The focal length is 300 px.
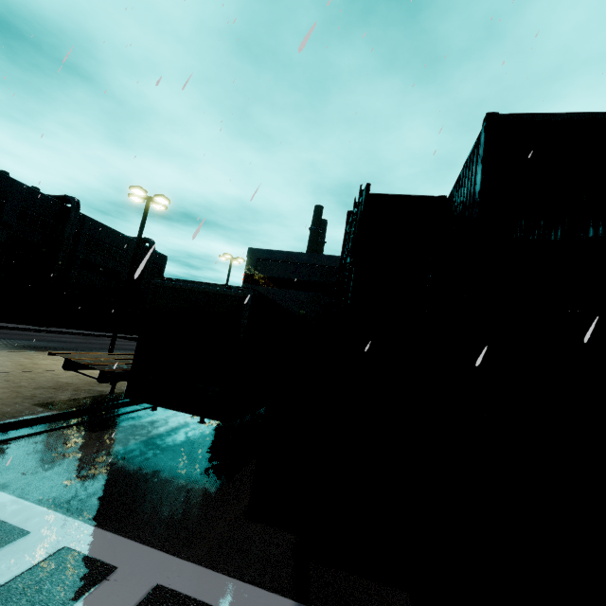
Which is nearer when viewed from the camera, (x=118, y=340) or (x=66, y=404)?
(x=66, y=404)

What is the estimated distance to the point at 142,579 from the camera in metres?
3.59

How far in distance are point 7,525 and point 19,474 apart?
5.33 feet

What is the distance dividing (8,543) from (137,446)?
3.63 m

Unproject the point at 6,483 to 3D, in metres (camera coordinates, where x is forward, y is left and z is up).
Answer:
(5.03, 4.93, -3.00)

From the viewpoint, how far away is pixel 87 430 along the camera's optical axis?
784 cm

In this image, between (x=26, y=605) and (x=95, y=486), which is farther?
(x=95, y=486)

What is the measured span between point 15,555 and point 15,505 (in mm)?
1217

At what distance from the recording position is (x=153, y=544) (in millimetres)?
4180

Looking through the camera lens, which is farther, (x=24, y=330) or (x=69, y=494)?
(x=24, y=330)

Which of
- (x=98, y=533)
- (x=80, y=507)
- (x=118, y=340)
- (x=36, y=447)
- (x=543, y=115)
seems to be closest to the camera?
(x=98, y=533)

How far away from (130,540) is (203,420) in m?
5.85

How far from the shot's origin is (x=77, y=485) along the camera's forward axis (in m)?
5.32

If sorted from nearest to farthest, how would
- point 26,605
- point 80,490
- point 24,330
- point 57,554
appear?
point 26,605
point 57,554
point 80,490
point 24,330

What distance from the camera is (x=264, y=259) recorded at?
2777 cm

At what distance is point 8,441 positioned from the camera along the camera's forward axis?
6.50m

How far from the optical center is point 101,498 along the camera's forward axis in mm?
5055

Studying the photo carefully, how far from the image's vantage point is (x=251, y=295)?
261 inches

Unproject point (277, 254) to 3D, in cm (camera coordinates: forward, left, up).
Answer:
(2739, 227, 441)

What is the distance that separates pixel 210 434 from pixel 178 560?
529 centimetres

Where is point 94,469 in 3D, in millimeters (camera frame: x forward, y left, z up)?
(5957, 4105, -3267)

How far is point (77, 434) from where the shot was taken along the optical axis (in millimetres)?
7492

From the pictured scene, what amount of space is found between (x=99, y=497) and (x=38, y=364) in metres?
12.3
